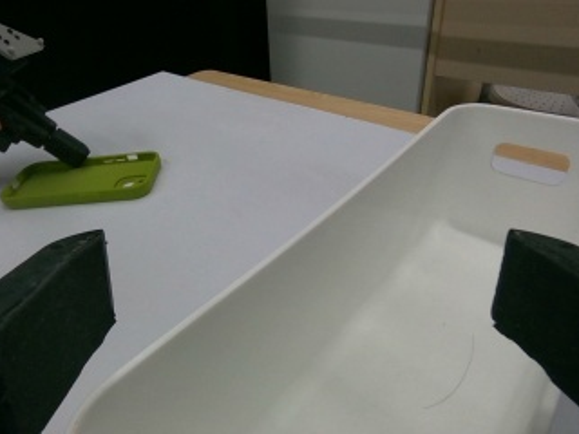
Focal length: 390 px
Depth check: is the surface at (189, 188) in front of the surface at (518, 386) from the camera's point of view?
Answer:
no
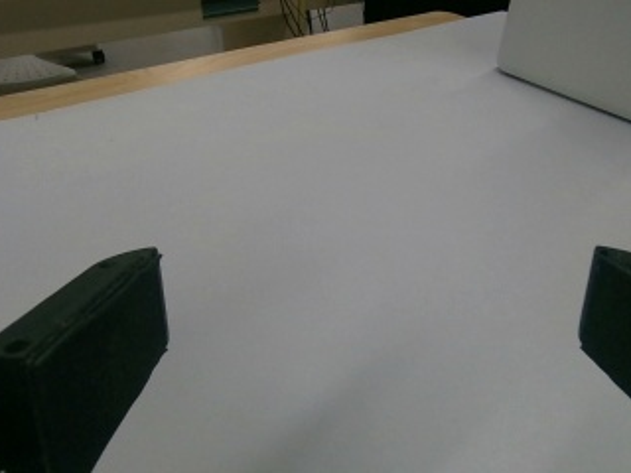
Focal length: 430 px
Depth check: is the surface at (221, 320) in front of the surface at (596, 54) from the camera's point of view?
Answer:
yes
